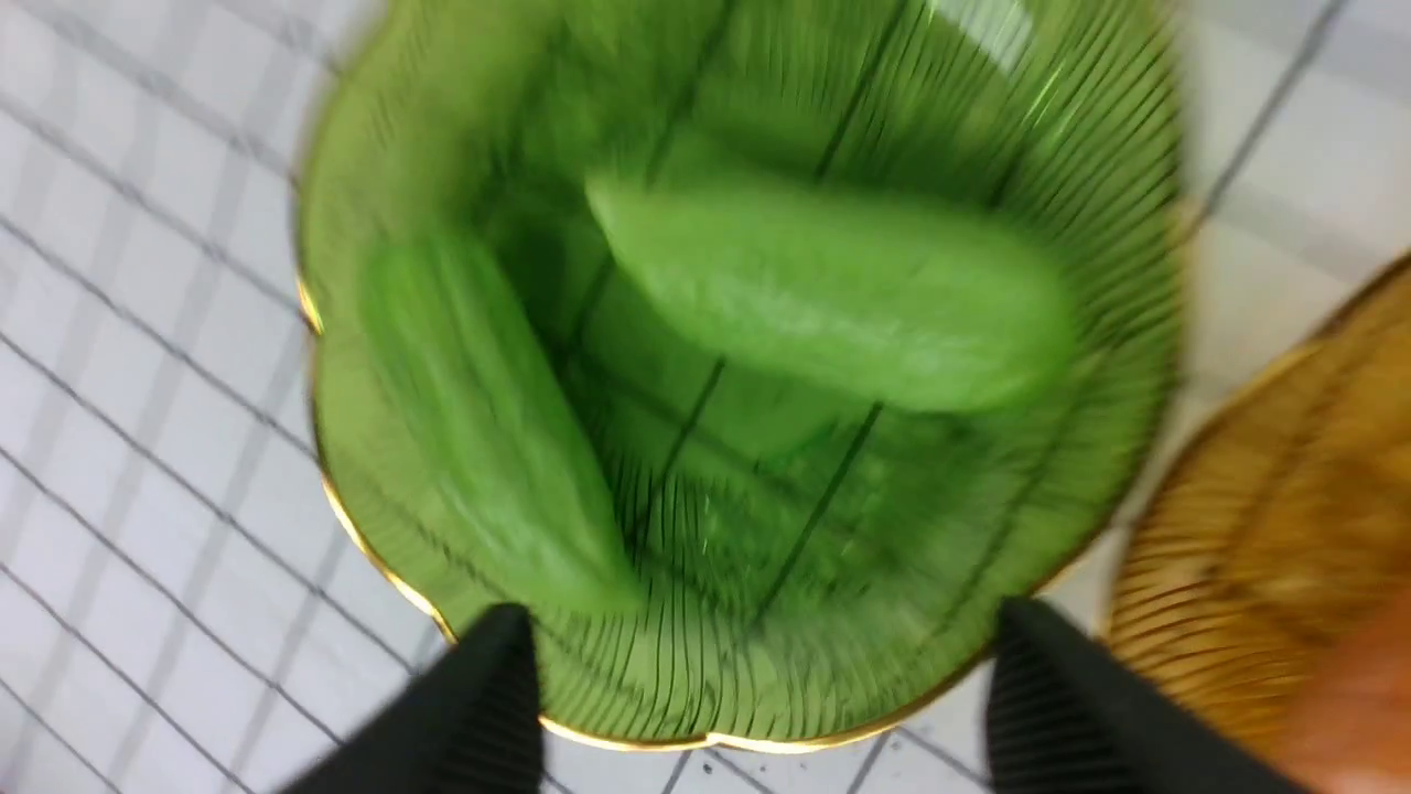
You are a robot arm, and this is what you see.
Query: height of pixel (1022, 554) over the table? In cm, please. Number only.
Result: 2.4
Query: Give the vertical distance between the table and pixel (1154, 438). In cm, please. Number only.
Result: 2.2
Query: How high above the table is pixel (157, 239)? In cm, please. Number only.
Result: 0.0
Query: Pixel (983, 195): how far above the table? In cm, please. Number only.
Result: 0.0
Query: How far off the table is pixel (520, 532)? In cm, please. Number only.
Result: 4.2
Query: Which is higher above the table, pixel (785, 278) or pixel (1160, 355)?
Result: pixel (785, 278)
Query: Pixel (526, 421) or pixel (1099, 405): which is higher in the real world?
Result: pixel (526, 421)
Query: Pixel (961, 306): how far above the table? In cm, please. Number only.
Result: 4.5
